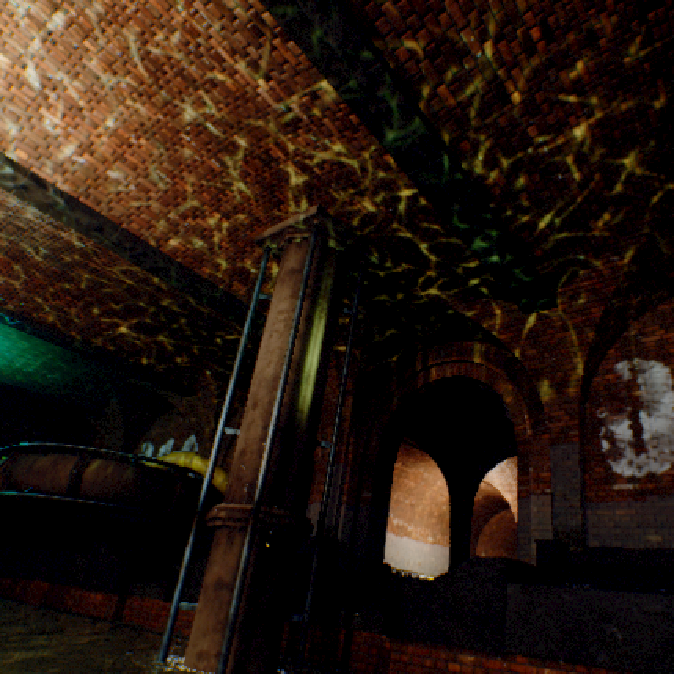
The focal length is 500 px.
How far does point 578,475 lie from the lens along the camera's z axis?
727 cm

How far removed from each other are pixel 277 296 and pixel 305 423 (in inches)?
80.4

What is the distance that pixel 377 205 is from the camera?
280 inches

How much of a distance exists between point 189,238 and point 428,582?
6.23m

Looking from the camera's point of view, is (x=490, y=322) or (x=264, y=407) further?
(x=490, y=322)

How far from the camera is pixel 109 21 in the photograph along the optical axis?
5715 mm

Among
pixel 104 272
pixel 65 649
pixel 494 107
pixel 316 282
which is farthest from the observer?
pixel 65 649

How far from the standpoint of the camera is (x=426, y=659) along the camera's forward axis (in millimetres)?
5625

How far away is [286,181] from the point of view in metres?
7.22

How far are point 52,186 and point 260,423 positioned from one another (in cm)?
444

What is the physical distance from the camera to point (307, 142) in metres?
6.43

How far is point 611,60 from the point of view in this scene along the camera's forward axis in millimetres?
4893

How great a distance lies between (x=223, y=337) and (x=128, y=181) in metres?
4.83

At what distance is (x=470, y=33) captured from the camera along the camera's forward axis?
484 centimetres

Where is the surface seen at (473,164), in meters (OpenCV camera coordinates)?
(1.65, -2.04, 5.96)

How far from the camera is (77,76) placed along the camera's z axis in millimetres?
6395

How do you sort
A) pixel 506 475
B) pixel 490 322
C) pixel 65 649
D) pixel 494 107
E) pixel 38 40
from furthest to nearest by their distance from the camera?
1. pixel 506 475
2. pixel 65 649
3. pixel 490 322
4. pixel 38 40
5. pixel 494 107

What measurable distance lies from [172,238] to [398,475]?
13.5m

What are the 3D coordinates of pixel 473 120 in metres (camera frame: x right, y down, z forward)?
(1.52, -2.36, 5.53)

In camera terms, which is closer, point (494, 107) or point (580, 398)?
point (494, 107)

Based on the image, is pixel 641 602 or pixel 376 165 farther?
pixel 376 165

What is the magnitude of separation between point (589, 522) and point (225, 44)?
7.73 metres

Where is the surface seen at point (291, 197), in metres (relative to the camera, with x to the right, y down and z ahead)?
(-0.61, -1.98, 7.49)
